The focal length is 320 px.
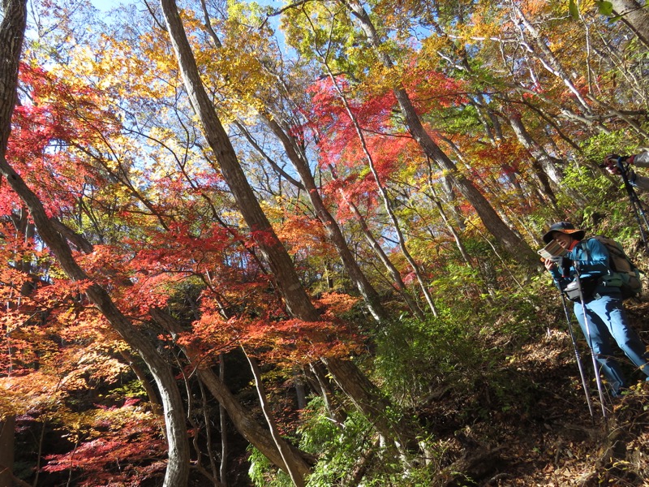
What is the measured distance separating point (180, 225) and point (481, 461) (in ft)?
16.2

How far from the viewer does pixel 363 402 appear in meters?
4.26

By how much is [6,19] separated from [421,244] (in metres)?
9.82

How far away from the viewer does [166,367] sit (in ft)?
13.0

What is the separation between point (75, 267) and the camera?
3738 millimetres

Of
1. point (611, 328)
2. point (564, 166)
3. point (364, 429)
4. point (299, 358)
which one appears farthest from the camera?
point (564, 166)

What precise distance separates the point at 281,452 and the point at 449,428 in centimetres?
236

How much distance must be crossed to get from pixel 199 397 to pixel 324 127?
10.8m

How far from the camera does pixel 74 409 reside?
10062 millimetres

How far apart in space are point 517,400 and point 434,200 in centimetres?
516

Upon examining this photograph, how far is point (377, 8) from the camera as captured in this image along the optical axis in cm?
783

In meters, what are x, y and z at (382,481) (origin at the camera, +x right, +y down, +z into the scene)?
(0.58, 2.39, 3.20)

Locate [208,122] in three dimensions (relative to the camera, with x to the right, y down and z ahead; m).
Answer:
(-1.72, -1.80, 4.76)

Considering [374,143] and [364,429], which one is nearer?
[364,429]

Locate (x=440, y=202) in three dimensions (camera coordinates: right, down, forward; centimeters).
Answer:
(310, -110, 856)

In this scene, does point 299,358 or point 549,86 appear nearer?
point 299,358

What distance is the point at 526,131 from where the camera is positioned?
9102 millimetres

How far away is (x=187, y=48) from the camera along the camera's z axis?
16.2 ft

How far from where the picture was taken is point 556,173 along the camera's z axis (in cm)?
752

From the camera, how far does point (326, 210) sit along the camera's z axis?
26.5 ft

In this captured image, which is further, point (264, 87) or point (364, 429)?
point (264, 87)

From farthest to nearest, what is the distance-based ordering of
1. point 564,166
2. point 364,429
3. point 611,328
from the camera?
point 564,166
point 364,429
point 611,328

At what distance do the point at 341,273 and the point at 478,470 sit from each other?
33.1 feet
